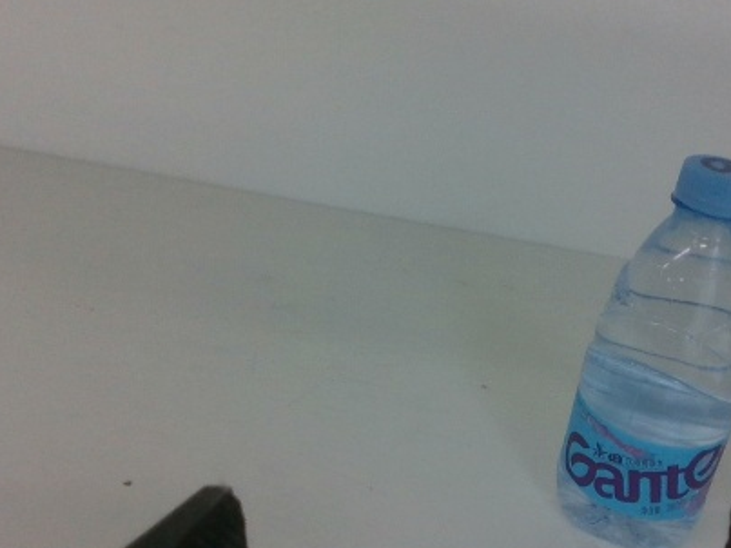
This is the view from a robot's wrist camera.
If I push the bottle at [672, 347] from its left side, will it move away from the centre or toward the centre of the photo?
away from the centre
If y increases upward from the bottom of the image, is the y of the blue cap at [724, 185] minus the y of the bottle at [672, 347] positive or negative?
positive
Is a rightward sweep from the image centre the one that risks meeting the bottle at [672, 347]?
yes
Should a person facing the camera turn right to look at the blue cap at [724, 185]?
no
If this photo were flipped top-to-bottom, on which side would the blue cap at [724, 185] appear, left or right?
right
